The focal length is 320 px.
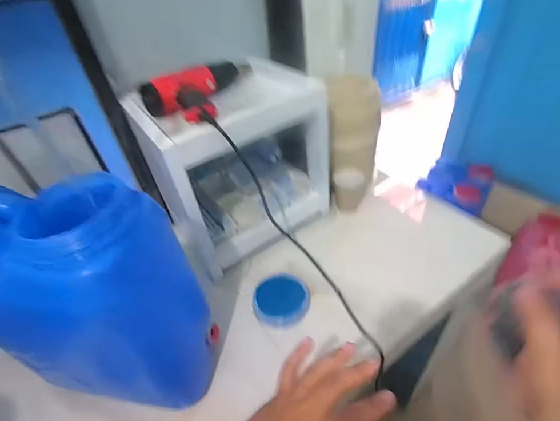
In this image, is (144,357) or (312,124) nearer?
(144,357)

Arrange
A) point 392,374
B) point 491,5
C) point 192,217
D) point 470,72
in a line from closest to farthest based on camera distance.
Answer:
point 192,217
point 392,374
point 491,5
point 470,72

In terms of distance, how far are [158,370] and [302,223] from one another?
465mm

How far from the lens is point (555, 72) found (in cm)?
154.7

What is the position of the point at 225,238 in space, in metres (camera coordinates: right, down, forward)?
(-0.125, 0.064, 0.740)

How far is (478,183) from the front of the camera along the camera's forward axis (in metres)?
1.492

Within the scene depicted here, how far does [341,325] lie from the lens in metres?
0.634

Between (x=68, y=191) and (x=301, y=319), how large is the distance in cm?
48.1

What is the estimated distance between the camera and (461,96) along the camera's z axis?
5.743ft

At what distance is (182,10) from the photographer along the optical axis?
2.367 ft

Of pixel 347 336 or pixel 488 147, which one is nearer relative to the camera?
pixel 347 336

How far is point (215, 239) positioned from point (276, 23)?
569 mm

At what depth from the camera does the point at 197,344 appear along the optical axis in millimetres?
542

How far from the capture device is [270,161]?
0.879 metres

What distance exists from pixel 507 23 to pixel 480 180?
70.5 cm

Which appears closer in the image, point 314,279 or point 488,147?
point 314,279

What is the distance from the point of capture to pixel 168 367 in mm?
508

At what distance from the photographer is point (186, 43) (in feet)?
2.484

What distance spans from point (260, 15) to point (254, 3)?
0.031 m

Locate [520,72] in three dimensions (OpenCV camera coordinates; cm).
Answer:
(112.8, -64.6, 151.2)

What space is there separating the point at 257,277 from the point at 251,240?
8.8 centimetres

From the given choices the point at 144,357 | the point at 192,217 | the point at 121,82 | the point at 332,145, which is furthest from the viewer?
the point at 332,145

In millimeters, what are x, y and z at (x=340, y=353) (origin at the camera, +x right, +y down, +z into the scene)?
(65, 155, 349)
